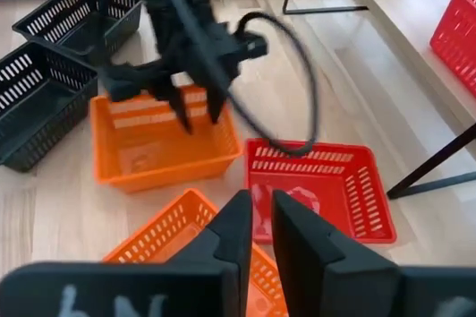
Say whether the red basket at x=475, y=42 is less than 14 cm from the pincer tips. Return a boolean.
False
Would the hand remain short of the black basket at x=20, y=106 following a 10 cm forward move along its axis? Return a boolean.
True
Ignoring left-right and up-down, how far ahead of the fingers along the gripper's axis is the orange basket at x=150, y=156 (centimeters)?
Something like 24.3 cm.
Can you see if the black basket at x=20, y=106 is left of the fingertips? Return a boolean.
True
